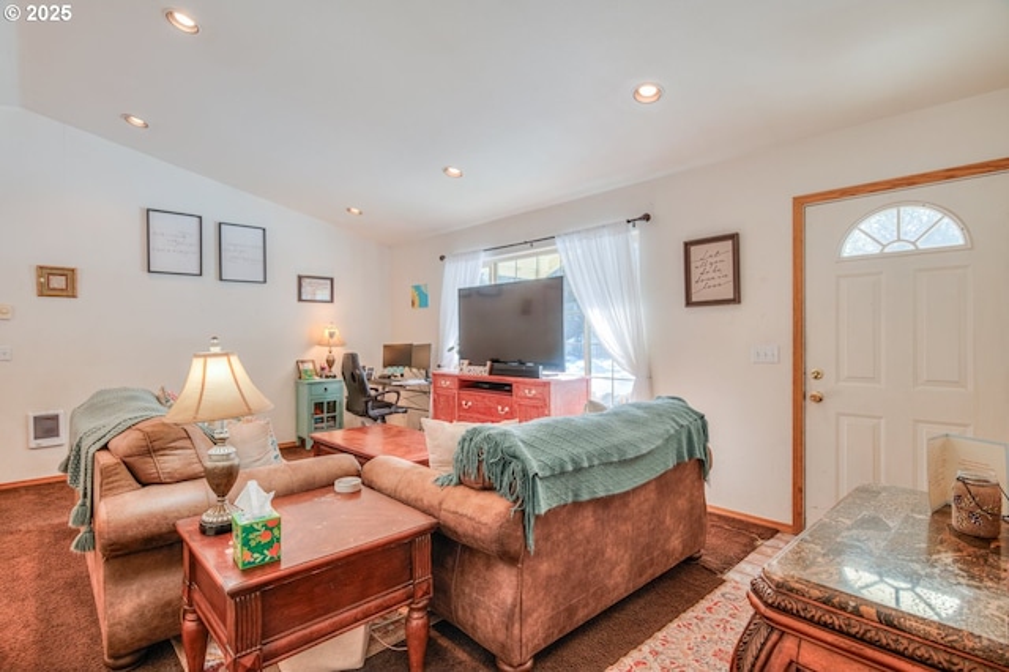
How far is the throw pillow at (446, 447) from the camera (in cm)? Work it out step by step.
Opposite edges: (421, 423), (476, 424)
True size ≈ 22.4 cm
Apparent size = sqrt((476 - 421)^2 + (424 - 423)^2) = 55 px
Focal length ≈ 490 px
Distance from the camera = focal length * true size / apparent size = 490 * 22.4 / 55 = 199.6 cm
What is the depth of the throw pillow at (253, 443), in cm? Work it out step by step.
Opposite edges: (246, 418), (261, 467)
True size ≈ 23.7 cm
Apparent size = sqrt((261 - 246)^2 + (467 - 418)^2) = 51 px
Distance from the camera = focal length * true size / apparent size = 490 * 23.7 / 51 = 227.7 cm
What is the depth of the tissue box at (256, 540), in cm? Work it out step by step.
Opposite edges: (242, 512), (242, 570)
True size ≈ 15.7 cm
Apparent size = 570 - 512 = 58 px
Distance from the camera = focal length * true size / apparent size = 490 * 15.7 / 58 = 132.6 cm
